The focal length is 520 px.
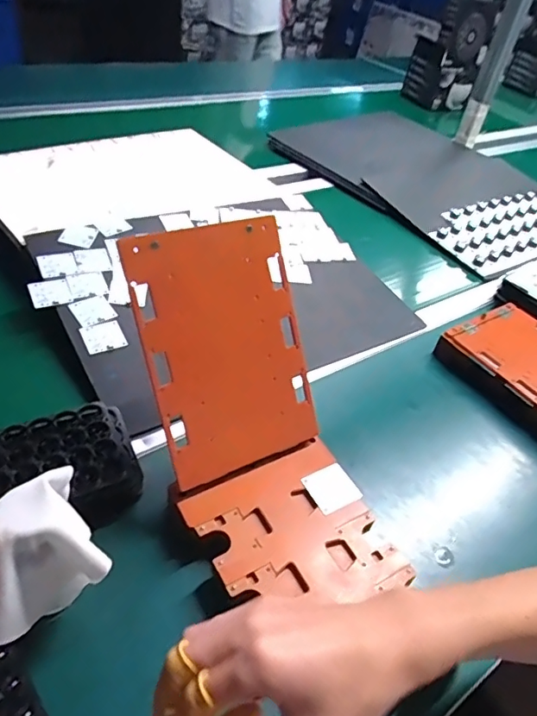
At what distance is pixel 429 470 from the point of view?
23.54 inches

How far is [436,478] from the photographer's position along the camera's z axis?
1.934ft

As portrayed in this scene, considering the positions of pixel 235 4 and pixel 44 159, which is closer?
pixel 44 159

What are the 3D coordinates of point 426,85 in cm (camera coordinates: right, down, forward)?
(46.5, -80.3, 153.0)

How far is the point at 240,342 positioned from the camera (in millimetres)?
497

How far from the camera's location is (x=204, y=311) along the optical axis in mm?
480

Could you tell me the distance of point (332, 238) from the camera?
2.864 feet

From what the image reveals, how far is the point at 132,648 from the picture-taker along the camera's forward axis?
1.403 feet

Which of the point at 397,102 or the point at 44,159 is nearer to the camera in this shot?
the point at 44,159

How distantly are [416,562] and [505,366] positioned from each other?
300 millimetres

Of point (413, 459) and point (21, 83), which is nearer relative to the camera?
point (413, 459)

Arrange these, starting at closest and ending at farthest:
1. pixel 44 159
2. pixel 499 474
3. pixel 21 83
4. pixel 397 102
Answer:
pixel 499 474
pixel 44 159
pixel 397 102
pixel 21 83

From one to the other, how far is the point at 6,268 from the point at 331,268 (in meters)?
0.467

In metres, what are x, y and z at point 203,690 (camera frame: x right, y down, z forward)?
(-0.034, 0.175, 0.273)

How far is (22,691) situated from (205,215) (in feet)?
2.191

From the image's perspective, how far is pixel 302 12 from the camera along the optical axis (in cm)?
248.9

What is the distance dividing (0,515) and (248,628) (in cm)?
19.9

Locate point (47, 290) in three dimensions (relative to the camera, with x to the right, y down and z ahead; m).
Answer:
(-0.284, -0.087, 0.665)

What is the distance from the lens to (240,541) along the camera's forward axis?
466 millimetres

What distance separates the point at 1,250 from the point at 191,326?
409 millimetres

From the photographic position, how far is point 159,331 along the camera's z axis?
17.98 inches

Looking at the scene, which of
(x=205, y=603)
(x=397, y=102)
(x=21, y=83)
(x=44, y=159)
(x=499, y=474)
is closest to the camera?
(x=205, y=603)

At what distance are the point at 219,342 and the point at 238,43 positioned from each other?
5.955ft
